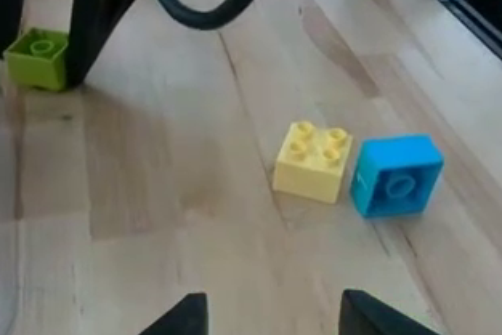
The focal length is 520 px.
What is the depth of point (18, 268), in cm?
22.1
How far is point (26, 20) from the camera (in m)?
0.363
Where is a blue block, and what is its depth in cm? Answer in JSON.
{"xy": [398, 165], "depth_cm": 22.4}
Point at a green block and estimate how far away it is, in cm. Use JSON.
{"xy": [36, 55], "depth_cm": 29.8}
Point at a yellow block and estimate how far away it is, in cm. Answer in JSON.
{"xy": [316, 146], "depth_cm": 25.0}
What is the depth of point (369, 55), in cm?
34.4
